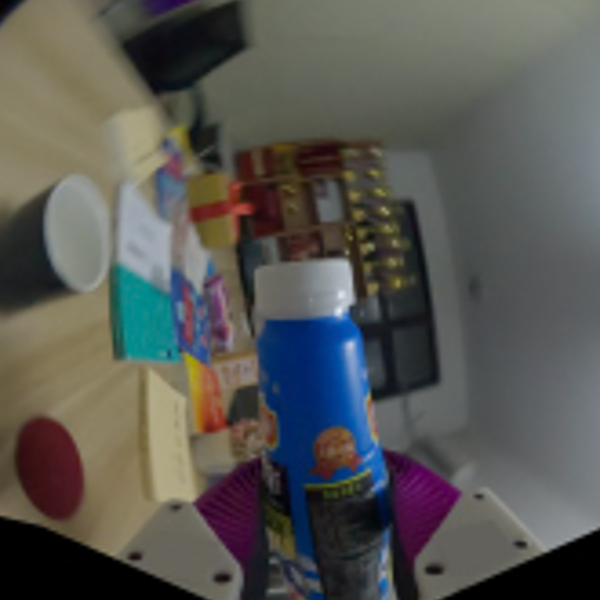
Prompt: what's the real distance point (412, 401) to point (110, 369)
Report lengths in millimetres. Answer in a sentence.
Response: The distance separating point (412, 401) and point (110, 369) is roughly 3910 millimetres.

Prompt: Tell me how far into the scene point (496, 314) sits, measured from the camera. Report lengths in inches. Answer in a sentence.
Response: The distance between the lens and point (496, 314) is 113 inches.

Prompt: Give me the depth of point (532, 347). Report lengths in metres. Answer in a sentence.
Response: The camera is separated from point (532, 347) by 2.31 metres.

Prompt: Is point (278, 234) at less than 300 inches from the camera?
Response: Yes.

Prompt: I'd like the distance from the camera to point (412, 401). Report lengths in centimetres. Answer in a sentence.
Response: Relative to the camera, point (412, 401) sits at a depth of 368 centimetres.

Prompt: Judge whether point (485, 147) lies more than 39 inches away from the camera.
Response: Yes.

